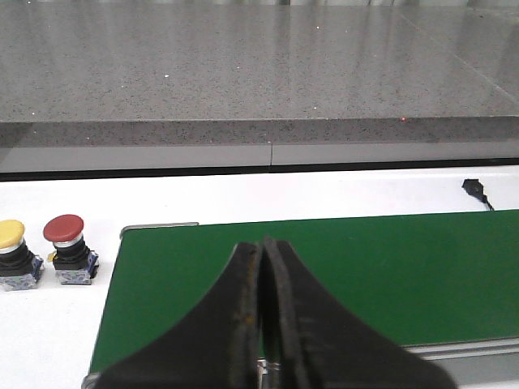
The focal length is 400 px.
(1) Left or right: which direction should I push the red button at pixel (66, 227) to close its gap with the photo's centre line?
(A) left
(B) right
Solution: B
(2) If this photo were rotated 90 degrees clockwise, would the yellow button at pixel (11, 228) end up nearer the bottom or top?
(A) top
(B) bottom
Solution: A
